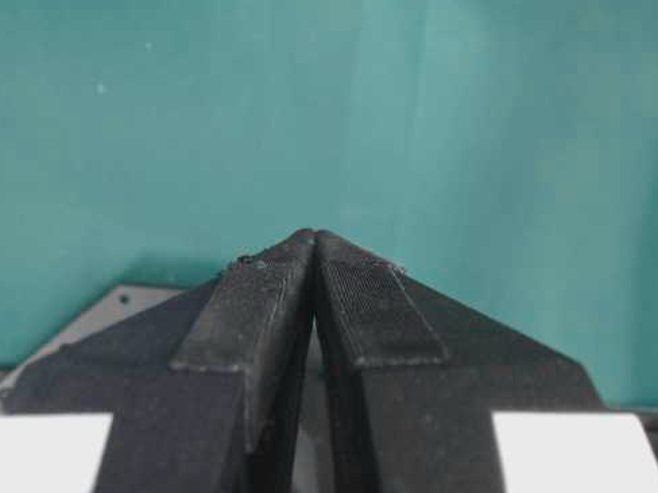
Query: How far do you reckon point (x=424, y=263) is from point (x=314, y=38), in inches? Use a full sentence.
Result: Point (x=424, y=263) and point (x=314, y=38) are 5.1 inches apart.
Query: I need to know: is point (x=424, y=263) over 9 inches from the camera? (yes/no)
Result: Yes.
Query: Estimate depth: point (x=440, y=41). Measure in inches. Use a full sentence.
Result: From where the picture was taken, point (x=440, y=41) is about 16.8 inches away.
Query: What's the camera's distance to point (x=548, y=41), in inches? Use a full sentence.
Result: The image puts point (x=548, y=41) at a depth of 17.0 inches.
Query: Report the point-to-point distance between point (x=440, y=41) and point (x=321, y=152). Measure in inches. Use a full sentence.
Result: A string stretched from point (x=440, y=41) to point (x=321, y=152) would measure 3.2 inches.
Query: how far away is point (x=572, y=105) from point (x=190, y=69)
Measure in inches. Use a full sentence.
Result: The actual distance between point (x=190, y=69) and point (x=572, y=105) is close to 7.7 inches.
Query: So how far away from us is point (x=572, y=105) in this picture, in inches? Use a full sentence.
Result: Along the camera's viewing axis, point (x=572, y=105) is 17.4 inches out.
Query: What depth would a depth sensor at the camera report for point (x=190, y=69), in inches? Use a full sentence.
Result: From the viewpoint of this photo, point (x=190, y=69) is 16.5 inches away.
